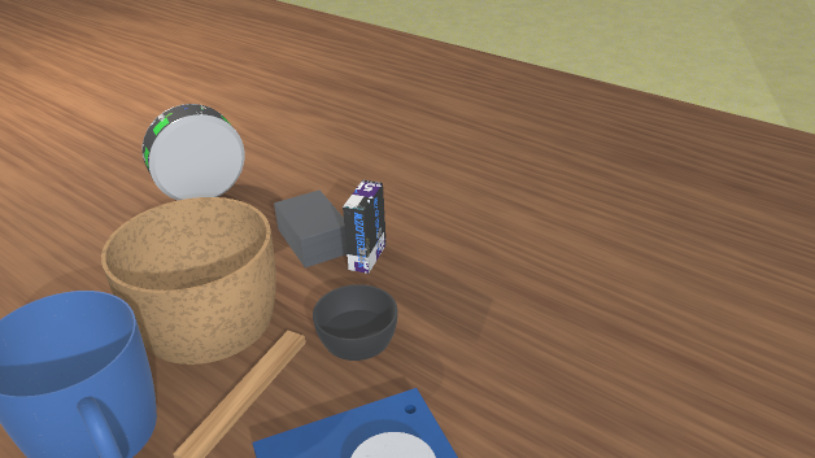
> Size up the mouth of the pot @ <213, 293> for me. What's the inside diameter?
~10.7 centimeters.
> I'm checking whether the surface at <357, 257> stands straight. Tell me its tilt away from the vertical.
~0 deg.
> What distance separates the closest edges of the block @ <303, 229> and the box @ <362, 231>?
~0.6 centimeters.
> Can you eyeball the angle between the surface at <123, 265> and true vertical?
~3 deg.
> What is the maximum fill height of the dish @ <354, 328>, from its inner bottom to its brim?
~2.0 centimeters.
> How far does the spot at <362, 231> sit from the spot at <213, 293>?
~13.4 centimeters.
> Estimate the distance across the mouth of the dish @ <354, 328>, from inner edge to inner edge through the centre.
~5.5 centimeters.
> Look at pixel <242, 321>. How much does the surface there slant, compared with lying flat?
~83 deg.
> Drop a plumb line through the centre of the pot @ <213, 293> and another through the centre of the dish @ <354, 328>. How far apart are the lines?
~11.5 centimeters.
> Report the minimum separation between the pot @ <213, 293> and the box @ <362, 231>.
~5.9 centimeters.
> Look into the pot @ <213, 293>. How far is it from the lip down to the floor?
~6.7 centimeters.
